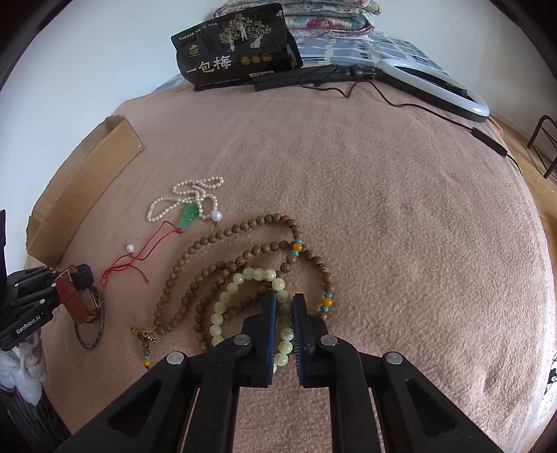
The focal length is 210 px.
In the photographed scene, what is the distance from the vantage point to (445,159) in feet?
0.554

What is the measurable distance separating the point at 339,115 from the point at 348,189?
0.126 metres

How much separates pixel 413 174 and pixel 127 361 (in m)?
0.301

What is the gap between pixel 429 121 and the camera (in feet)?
0.676

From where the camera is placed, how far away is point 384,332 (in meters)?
0.113

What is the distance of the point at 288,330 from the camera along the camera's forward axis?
0.380ft

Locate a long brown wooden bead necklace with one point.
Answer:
[208, 240]

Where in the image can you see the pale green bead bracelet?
(240, 279)

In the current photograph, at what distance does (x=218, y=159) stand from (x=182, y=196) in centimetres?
5.5

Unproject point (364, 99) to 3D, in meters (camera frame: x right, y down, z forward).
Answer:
(0.121, -0.202, 0.238)

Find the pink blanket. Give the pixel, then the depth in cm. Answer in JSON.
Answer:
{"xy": [400, 226], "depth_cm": 14.3}

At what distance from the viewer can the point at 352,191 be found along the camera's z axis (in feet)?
0.538

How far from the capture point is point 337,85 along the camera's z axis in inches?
10.56

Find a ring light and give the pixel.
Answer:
(435, 87)

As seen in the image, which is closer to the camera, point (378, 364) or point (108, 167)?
point (378, 364)

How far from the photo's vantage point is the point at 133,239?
179 mm

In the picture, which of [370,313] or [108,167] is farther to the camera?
[108,167]

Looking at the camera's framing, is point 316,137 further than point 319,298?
Yes

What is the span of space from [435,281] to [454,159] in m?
0.157

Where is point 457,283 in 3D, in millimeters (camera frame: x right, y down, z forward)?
(131, 31, 115)

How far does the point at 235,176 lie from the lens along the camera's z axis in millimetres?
193
